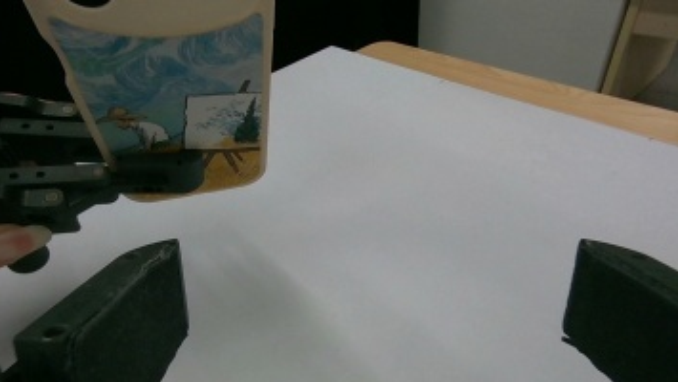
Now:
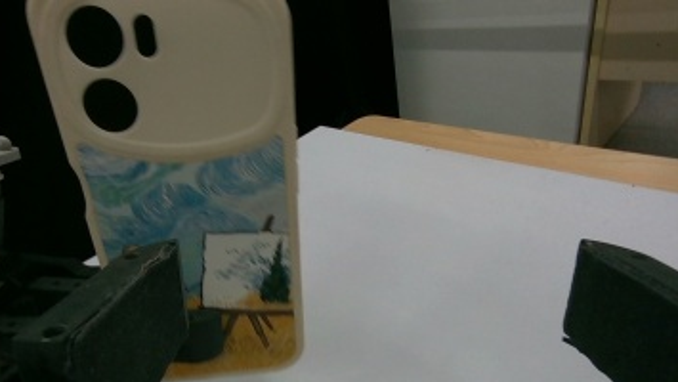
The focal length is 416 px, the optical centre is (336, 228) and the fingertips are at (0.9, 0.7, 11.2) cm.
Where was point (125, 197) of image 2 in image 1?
[107, 68]
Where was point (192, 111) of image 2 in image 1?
out of view
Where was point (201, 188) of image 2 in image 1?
[183, 59]
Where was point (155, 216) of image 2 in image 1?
[139, 84]
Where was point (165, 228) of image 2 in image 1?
[149, 93]
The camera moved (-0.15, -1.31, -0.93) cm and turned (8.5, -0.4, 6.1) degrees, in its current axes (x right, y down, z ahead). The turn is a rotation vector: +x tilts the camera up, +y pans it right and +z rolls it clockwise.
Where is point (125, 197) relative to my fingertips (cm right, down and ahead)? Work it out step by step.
In image 1: (107, 68)
Lens distortion: small
Corrected for the turn = (107, 68) rotated by (-8.5, 0.4, -6.1) degrees = (108, 159)
Parallax in y = 159 - 197 = -38 px
Pixels from centre = 159 - 228 = -69 px
Depth = (focal length * move down - pixels from centre * move ahead) / parallax = (416 * (-1.31) - (-69) * (-0.93)) / (-38) = (-544.96 - 64.17) / (-38) = -609.13 / (-38) = 16.0 cm
Right of the camera = (x - centre x) * depth / focal length = (125 - 336) * 16.0 / 416 = -8.1 cm
Down from the camera = (y - centre y) * depth / focal length = (197 - 228) * 16.0 / 416 = -1.2 cm
From the fingertips = (right, down, depth) - fingertips = (-8.1, -1.2, 16.0) - (0.9, 0.7, 11.2) = (-9.0, -1.9, 4.8) cm
Between the fingers? no
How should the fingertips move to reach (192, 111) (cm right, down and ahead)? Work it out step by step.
In image 1: out of view, so can't triangulate
Estimated depth ≈ 14.0 cm
Right of the camera = (x - centre x) * depth / focal length = (192 - 336) * 14.0 / 416 = -4.8 cm
Down from the camera = (y - centre y) * depth / focal length = (111 - 228) * 14.0 / 416 = -3.9 cm
From the fingertips = (right, down, depth) - fingertips = (-4.8, -3.9, 14.0) - (0.9, 0.7, 11.2) = (-5.7, -4.6, 2.8) cm
Between the fingers? no
